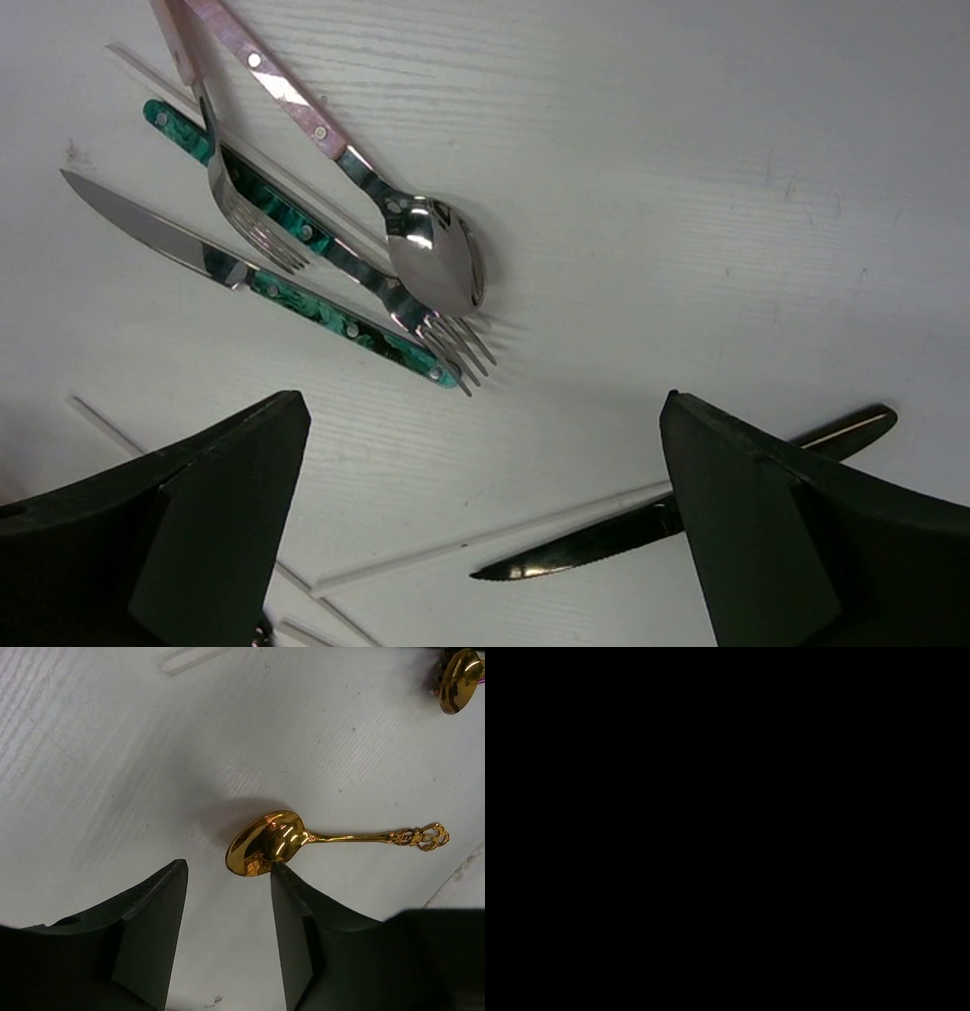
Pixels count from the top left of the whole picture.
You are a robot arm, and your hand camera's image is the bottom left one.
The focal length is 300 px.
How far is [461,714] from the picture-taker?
0.663 feet

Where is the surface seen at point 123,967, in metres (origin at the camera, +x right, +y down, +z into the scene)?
(-0.027, 0.031, 0.068)

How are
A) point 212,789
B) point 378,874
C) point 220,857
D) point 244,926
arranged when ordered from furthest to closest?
point 378,874
point 244,926
point 220,857
point 212,789

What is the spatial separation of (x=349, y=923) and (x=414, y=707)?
0.583 ft

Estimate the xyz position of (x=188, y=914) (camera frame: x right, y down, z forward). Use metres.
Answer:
(-0.034, 0.054, 0.200)

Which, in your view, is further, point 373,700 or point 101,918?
point 373,700

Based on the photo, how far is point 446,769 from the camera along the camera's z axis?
0.719ft

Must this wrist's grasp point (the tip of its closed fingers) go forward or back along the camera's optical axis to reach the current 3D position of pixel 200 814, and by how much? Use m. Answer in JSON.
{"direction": "forward", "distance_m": 0.023}

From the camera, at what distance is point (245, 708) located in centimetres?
15.5

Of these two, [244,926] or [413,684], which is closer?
[413,684]

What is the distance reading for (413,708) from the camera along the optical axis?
188 millimetres

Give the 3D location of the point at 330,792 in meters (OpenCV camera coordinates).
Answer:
(0.060, -0.027, 0.195)

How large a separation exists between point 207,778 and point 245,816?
0.034 metres

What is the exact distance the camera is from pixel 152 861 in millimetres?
175

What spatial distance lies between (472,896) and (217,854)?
285 mm

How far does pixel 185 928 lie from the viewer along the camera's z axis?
20.4 cm

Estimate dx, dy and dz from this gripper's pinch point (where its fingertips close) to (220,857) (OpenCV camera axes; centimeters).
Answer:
(-0.6, -0.1, 4.0)

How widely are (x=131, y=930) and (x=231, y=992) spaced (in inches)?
8.15

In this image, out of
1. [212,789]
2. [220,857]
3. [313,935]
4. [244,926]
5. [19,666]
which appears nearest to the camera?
[313,935]

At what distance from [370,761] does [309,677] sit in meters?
0.071

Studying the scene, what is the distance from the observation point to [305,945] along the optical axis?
74 millimetres

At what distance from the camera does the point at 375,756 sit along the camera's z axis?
19.4 centimetres

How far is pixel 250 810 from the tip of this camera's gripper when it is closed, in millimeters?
46

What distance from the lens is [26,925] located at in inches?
6.58

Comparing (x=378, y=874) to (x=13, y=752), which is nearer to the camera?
(x=13, y=752)

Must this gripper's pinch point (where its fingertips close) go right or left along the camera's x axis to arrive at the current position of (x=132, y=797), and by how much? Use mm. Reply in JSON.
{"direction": "left", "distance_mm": 51}

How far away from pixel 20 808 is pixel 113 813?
4.2 centimetres
